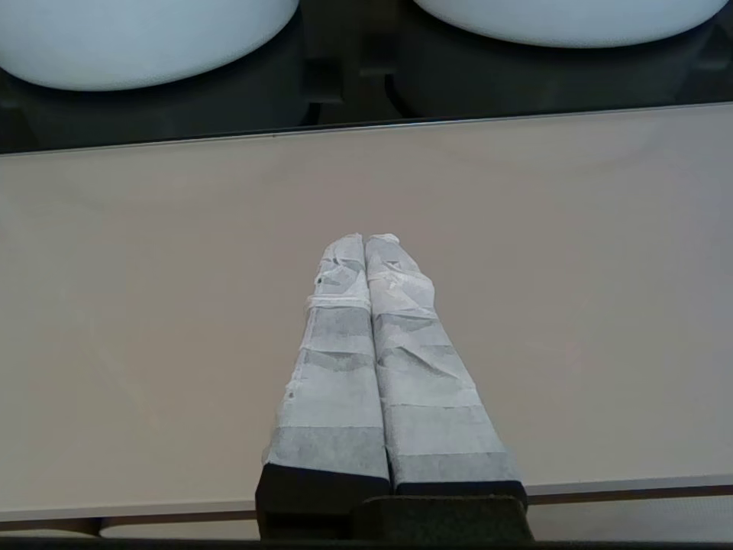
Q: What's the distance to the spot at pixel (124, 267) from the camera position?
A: ~285 millimeters.
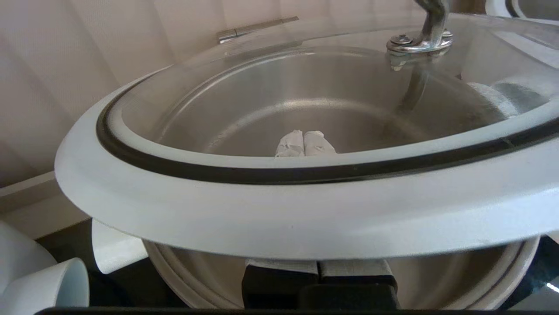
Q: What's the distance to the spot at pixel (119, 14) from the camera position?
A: ~305 millimeters.
